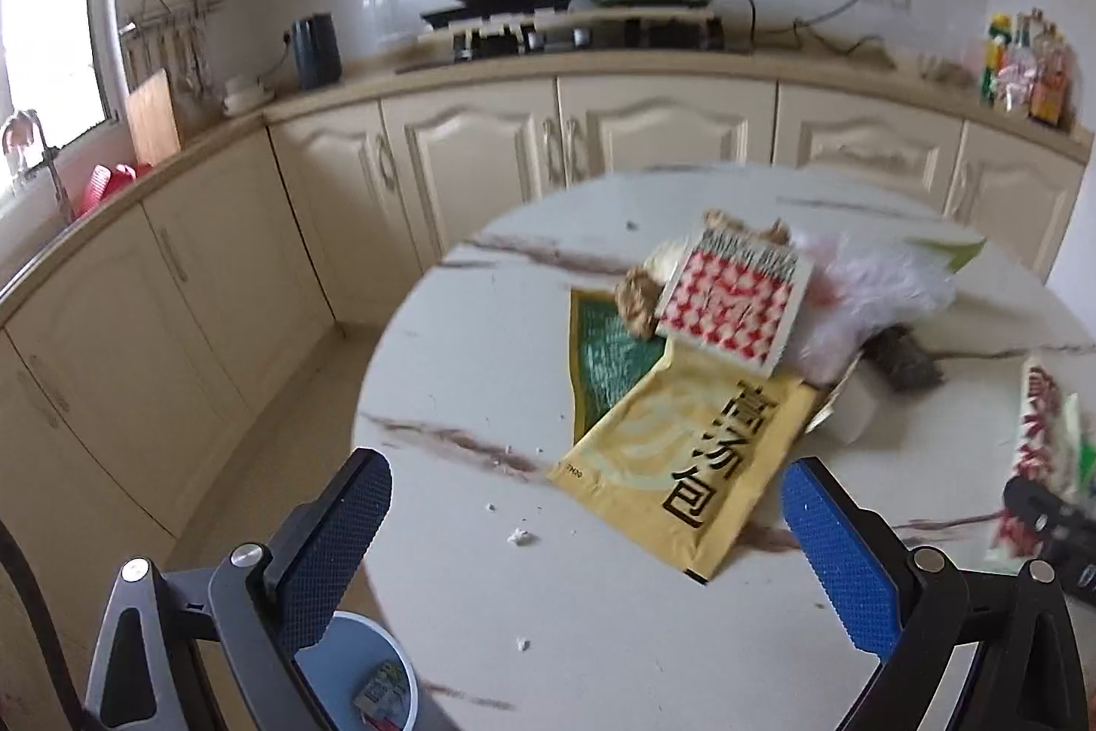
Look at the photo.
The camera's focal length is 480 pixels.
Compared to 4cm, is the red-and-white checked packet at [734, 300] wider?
yes
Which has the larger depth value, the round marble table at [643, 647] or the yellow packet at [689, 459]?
the yellow packet
